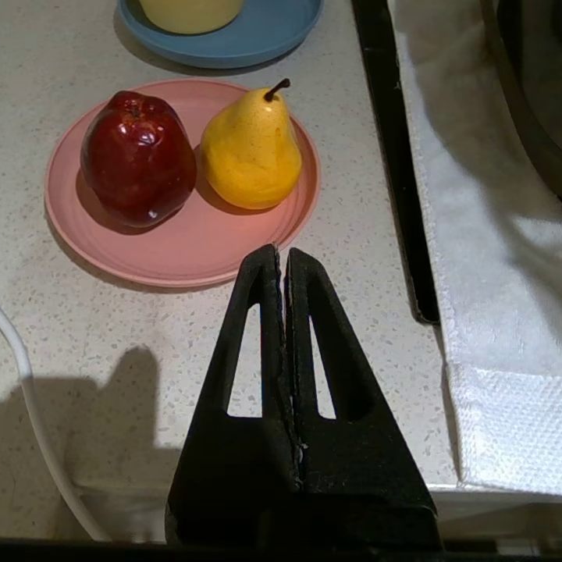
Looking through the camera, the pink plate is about 339mm away.
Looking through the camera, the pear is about 321mm away.
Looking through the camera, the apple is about 303mm away.
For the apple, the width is 68mm.
